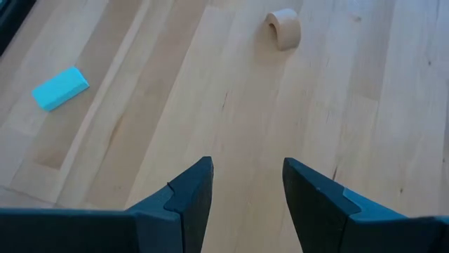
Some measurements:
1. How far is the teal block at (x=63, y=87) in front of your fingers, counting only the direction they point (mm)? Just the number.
197
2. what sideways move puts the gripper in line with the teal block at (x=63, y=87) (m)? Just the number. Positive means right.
-0.224
